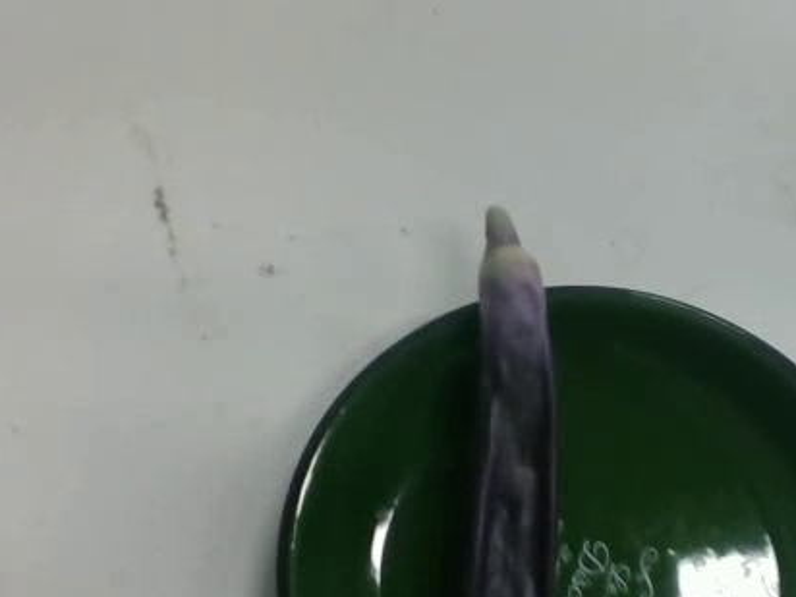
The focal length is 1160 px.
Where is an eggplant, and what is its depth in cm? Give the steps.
Position in the image: (511, 503)
Endpoints: (480, 473), (555, 478)
Span in pixels = √((555 − 480)² + (478 − 473)²) = 75 px
Real span ≈ 2.7 cm
Depth = focal length × real span ÷ span in pixels = 1160 × 2.7 ÷ 75 = 41.8 cm
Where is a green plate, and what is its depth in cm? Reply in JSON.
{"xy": [771, 445], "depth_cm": 45.4}
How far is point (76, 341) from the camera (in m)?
0.489
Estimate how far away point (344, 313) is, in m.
0.493
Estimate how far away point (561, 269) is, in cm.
49.9
